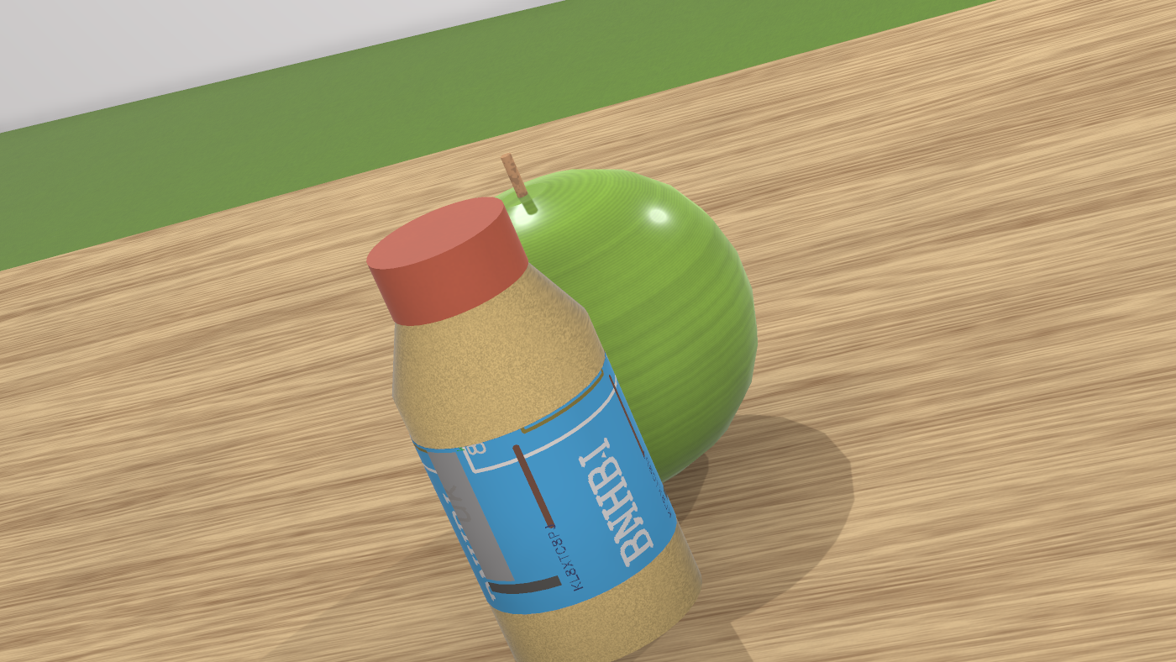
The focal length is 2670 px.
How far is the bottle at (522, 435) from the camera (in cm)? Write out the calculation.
Actual size ≈ 4.3 cm
Edge pixels: (429, 478), (621, 391)
Apparent size = sqrt((621 - 429)^2 + (478 - 391)^2) = 211 px
Depth = focal length * actual size / apparent size = 2670 * 4.3 / 211 = 54.4 cm
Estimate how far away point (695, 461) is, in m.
0.62
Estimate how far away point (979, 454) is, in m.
0.57
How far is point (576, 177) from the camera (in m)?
0.60
